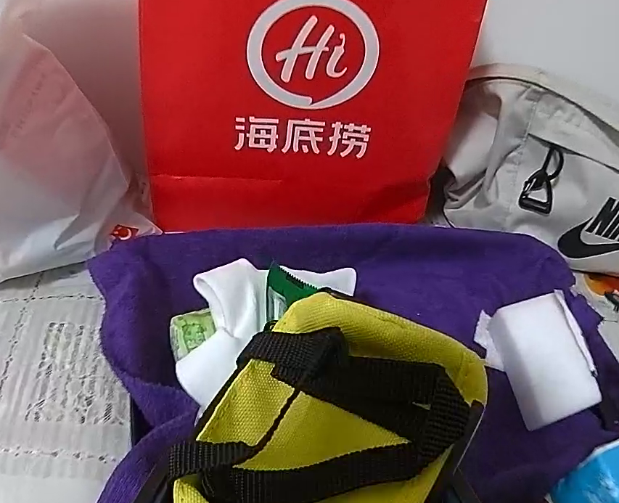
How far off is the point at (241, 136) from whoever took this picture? About 12.2in.
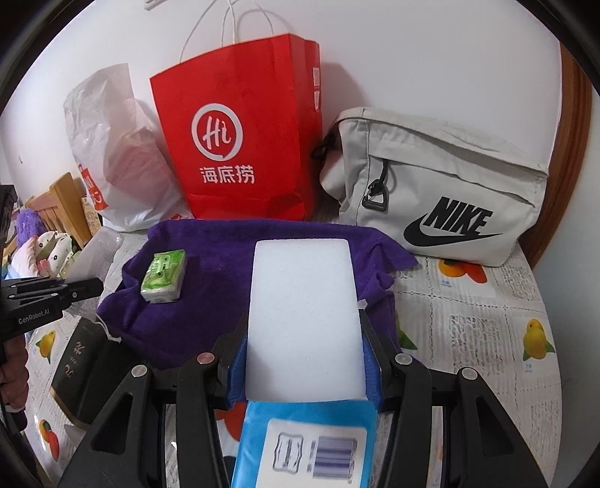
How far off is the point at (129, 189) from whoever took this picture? About 11.6in.
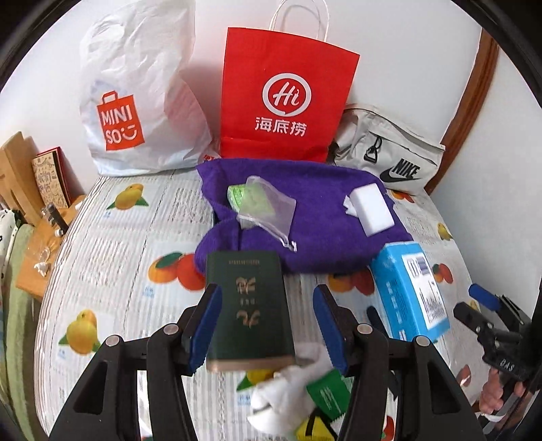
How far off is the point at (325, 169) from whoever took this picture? About 15.6in.
